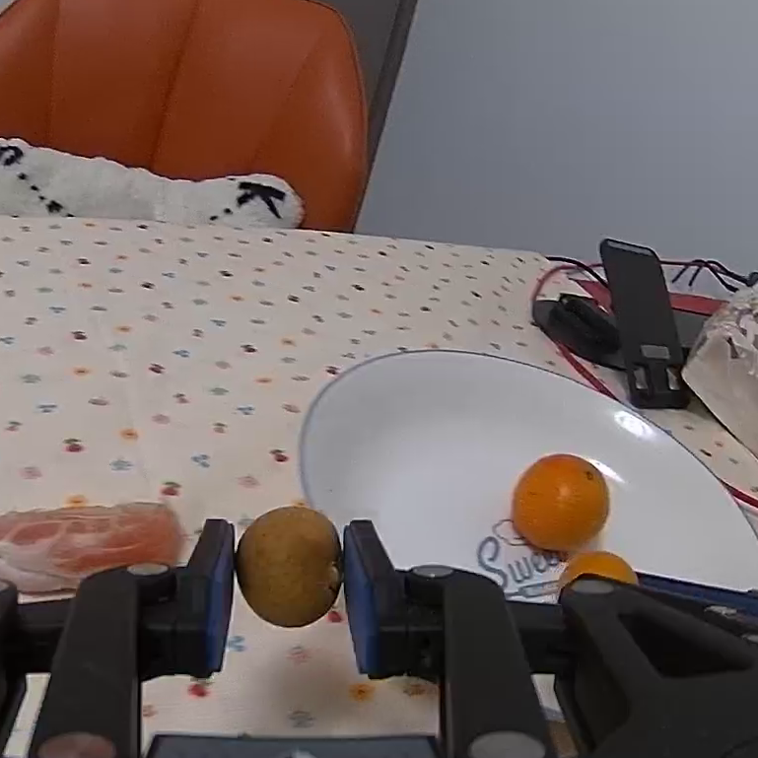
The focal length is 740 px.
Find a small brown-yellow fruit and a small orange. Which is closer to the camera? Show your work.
Small brown-yellow fruit: pixel (287, 557), depth ≈ 14.5 cm
Small orange: pixel (560, 495), depth ≈ 27.3 cm
Compare the depths: 14.5 < 27.3
Closer: small brown-yellow fruit
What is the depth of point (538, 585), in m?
0.269
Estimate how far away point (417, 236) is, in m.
1.686
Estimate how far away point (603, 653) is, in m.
0.077
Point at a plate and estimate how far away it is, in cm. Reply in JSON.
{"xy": [418, 442], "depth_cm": 32.0}
